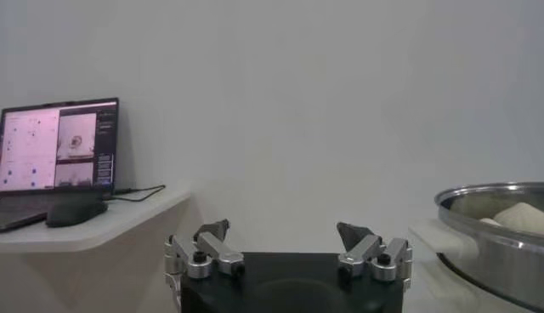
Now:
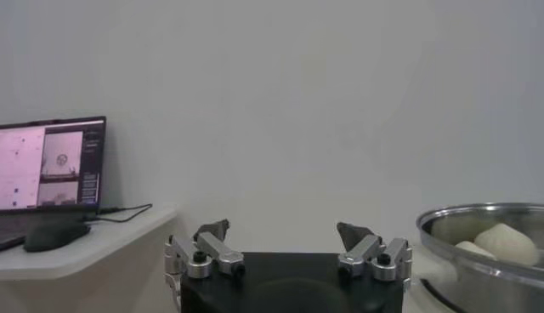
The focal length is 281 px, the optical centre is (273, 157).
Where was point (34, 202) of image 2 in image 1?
[51, 183]
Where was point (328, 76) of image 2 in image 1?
[342, 54]
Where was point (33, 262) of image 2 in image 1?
[56, 236]
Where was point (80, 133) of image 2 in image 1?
[93, 115]
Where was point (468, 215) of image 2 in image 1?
[488, 194]
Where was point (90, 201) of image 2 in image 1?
[105, 181]
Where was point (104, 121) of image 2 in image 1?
[116, 102]
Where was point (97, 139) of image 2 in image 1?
[110, 120]
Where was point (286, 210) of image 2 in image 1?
[298, 191]
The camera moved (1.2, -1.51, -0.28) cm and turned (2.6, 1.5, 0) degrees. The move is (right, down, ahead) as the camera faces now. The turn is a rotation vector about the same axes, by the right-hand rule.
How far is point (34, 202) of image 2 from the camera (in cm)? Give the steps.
Match in image 1: (51, 183)
Lens distortion: small
Without the rotation = (51, 183) rotated by (-2.6, -1.5, 0) degrees = (38, 197)
Shift in y = 197 - 202 = -5 px, too small to triangulate
Estimated depth ~ 66.7 cm
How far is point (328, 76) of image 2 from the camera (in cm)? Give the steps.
Match in image 1: (342, 54)
Lens distortion: small
Without the rotation = (342, 54) rotated by (-2.6, -1.5, 0) degrees = (333, 69)
Shift in y = 69 - 76 = -7 px, too small to triangulate
Estimated depth ~ 64.2 cm
